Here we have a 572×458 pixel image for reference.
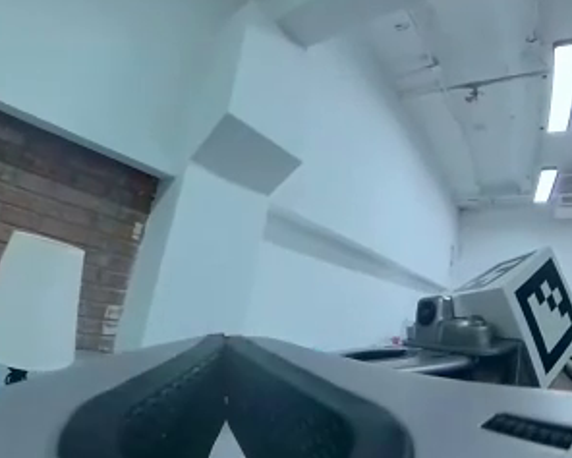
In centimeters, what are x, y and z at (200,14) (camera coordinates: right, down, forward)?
(-32.1, -88.0, 96.9)

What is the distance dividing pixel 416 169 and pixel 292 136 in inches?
96.13

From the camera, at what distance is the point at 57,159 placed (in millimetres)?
733

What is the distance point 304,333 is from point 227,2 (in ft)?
6.077

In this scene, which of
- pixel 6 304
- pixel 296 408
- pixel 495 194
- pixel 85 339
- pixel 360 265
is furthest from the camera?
pixel 495 194

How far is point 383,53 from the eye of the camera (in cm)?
225.8

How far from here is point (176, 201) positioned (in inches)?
35.46

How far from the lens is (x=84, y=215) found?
0.820 m

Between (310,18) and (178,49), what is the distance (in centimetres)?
54.3

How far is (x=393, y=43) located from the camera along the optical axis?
2.133 metres

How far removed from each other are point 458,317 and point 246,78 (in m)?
0.933

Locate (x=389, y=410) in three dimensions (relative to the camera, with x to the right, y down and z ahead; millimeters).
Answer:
(24, 41, 62)

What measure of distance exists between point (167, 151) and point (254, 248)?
1.669 feet

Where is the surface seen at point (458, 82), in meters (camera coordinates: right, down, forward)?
(1.684, -1.313, 2.448)

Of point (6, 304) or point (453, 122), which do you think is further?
point (453, 122)

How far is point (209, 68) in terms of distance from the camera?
3.233 ft

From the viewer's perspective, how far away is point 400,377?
2.98 inches

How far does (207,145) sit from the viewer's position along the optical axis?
906 millimetres

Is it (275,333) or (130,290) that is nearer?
(130,290)

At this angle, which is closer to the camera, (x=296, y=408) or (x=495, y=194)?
(x=296, y=408)

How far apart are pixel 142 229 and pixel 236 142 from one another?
47.6 cm

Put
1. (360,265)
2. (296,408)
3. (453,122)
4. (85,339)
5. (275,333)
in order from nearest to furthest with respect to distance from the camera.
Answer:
1. (296,408)
2. (85,339)
3. (275,333)
4. (360,265)
5. (453,122)

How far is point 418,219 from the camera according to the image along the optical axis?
3109 mm
